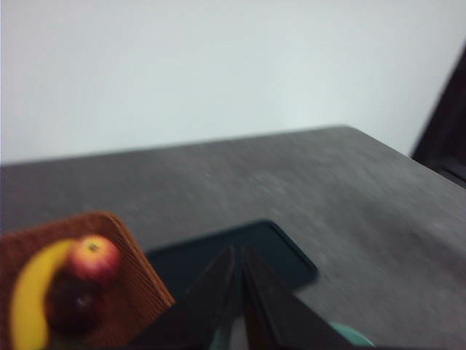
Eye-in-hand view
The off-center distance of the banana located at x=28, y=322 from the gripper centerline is 23.6 cm left.
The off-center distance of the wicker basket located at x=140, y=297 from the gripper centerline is 13.1 cm left.
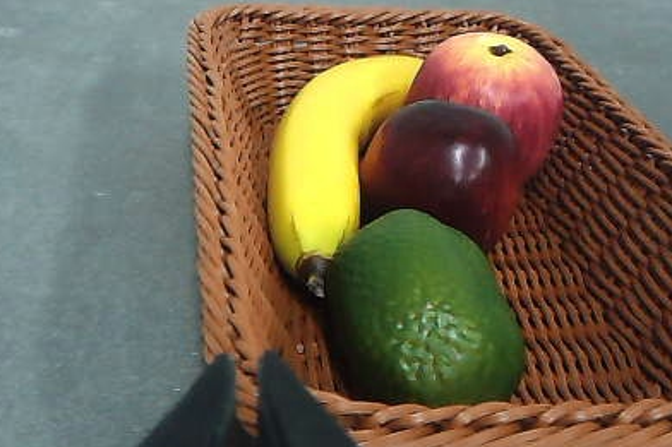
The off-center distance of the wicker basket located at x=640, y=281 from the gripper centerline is 14.9 cm right.
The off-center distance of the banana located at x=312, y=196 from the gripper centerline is 2.4 cm right.
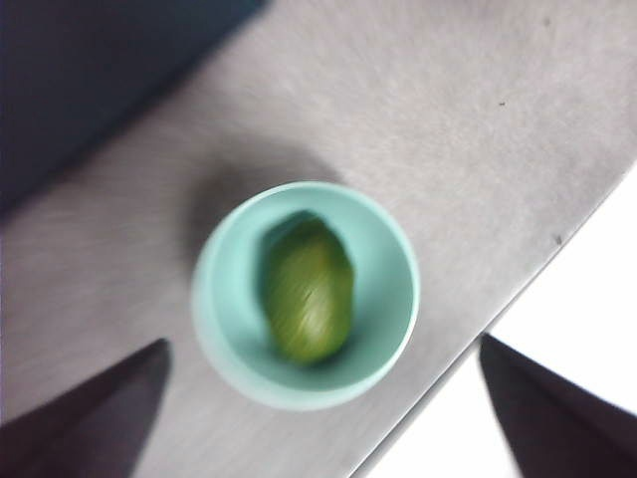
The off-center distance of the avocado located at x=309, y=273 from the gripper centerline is 1.1 cm left.
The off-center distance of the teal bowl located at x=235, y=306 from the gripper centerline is 5.6 cm left.
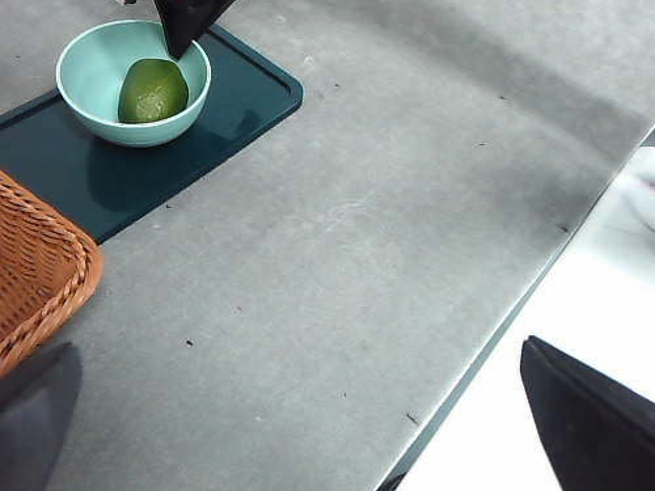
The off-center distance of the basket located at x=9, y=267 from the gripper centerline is 21.1 cm left.
